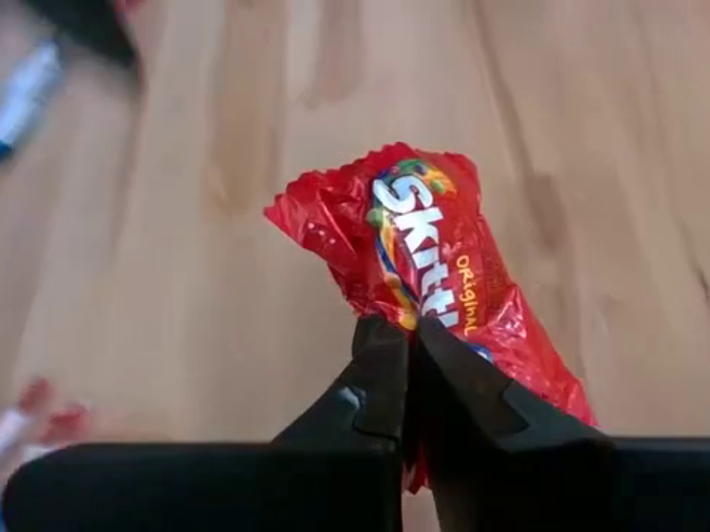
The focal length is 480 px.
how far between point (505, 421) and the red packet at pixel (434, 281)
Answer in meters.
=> That's roughly 0.049 m.
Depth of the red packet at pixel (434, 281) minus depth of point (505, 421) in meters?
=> About 0.046 m.
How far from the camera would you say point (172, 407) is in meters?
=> It's roughly 0.187 m from the lens.
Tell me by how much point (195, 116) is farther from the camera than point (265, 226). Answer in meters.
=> 0.046 m behind.
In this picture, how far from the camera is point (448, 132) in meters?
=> 0.196 m.
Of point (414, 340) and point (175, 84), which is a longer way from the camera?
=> Point (175, 84) lies farther out.
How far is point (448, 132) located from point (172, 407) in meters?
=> Roughly 0.154 m.
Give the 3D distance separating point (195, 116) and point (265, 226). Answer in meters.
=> About 0.089 m, straight-line.
